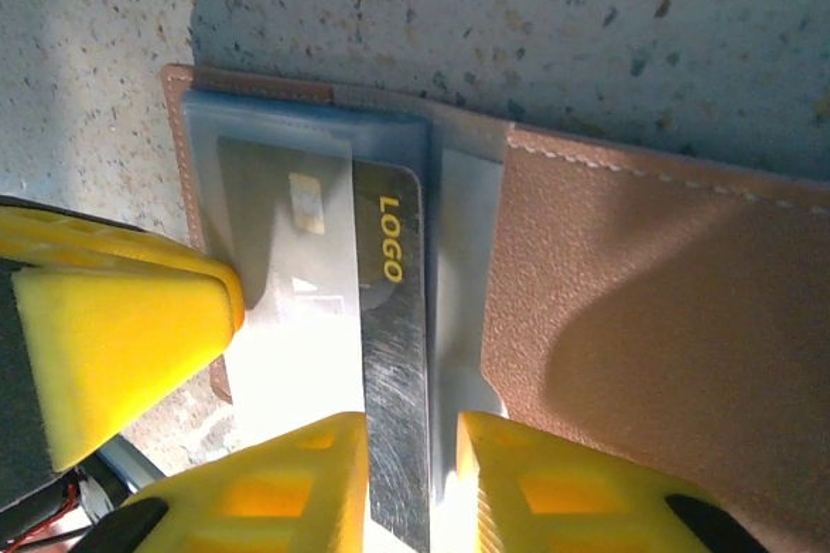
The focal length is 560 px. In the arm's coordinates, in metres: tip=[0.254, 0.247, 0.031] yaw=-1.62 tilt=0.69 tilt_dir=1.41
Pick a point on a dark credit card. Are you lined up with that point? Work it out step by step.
Dark credit card: pixel (395, 341)
Where the gripper would land, going straight down: (468, 388)
Error right in the picture ≈ -0.013 m
Error up in the picture ≈ 0.008 m
Picture right, in the arm's axes = (cos(yaw), sin(yaw)) = (cos(-1.62), sin(-1.62)) = (-0.049, -0.999)
Picture up, in the arm's axes = (-sin(yaw), cos(yaw)) = (0.999, -0.049)
Move = error right × picture right + error up × picture up = -0.013 × (-0.049, -0.999) + 0.008 × (0.999, -0.049) = (0.009, 0.013) m
New position = tip + move = (0.254, 0.247) + (0.009, 0.013) = (0.263, 0.260) m
Distance to move = √(0.009² + 0.013²) = 0.016 m
Lined up (within 0.02 m)? 0.016 < 0.02, so yes
